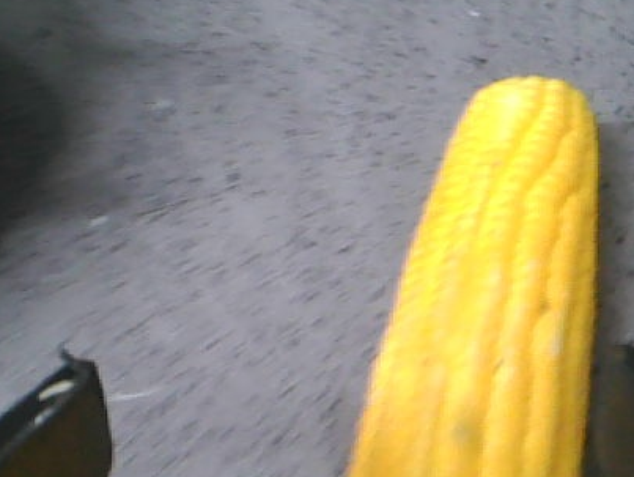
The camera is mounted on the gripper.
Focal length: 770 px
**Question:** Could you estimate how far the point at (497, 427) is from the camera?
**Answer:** 16.6cm

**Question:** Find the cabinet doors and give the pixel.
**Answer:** I can't spot any cabinet doors.

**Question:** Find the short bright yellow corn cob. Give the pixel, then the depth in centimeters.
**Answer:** (480, 358), 17.3cm

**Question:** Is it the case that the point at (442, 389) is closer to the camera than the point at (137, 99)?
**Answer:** yes

